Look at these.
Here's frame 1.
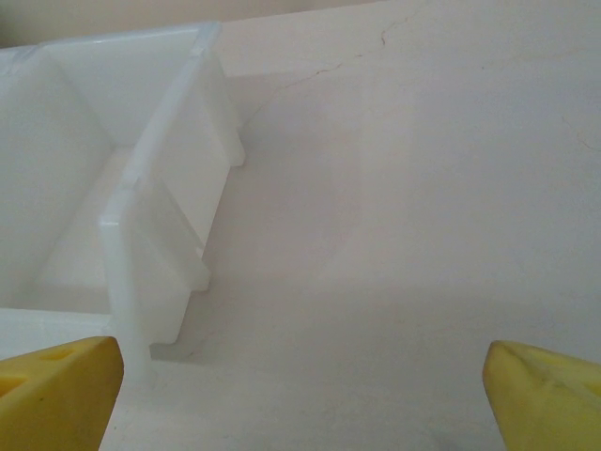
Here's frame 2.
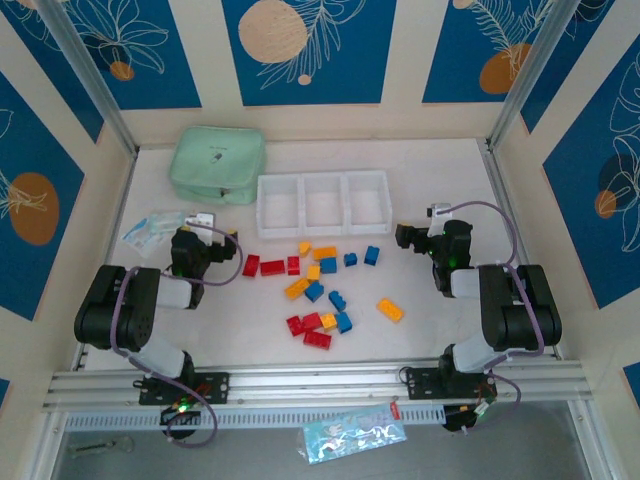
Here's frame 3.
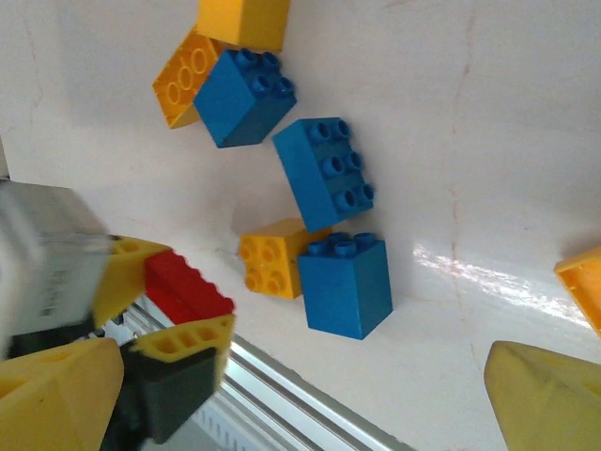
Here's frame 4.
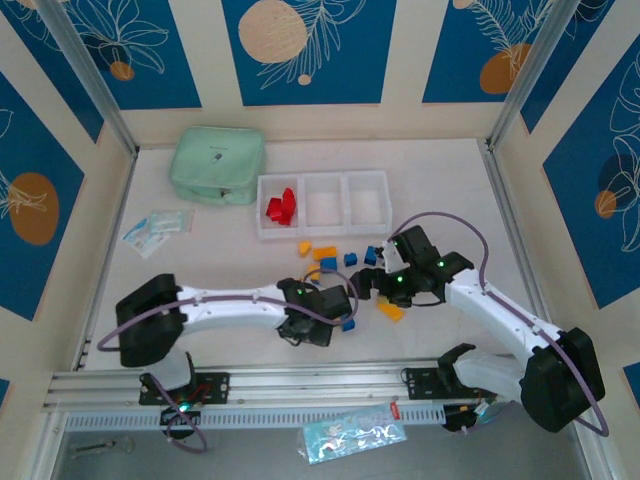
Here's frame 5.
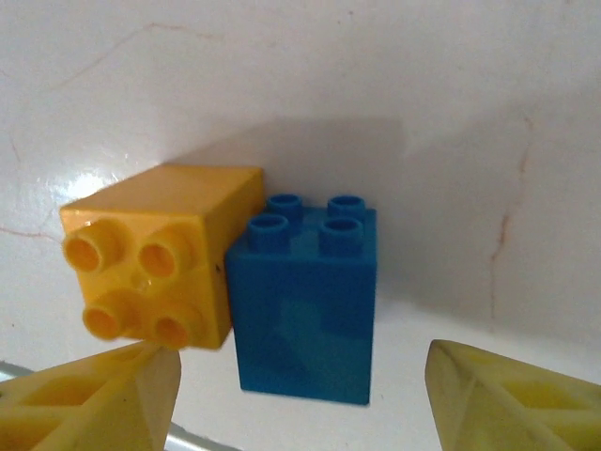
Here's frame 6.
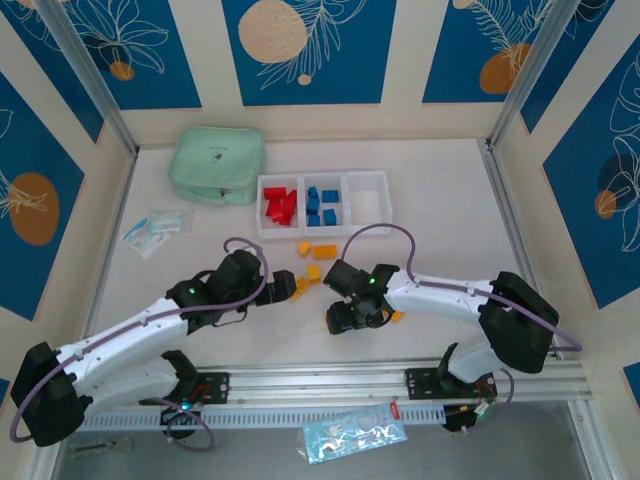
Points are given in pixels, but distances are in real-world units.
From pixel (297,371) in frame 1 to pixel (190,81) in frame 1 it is 14 centimetres.
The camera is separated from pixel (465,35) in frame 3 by 14 centimetres.
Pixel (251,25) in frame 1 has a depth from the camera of 37 centimetres.
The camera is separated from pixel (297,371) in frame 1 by 16 centimetres.
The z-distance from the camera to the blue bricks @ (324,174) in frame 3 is 16 centimetres.
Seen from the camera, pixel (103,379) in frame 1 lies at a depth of 9 centimetres.
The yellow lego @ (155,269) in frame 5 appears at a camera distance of 7 centimetres.
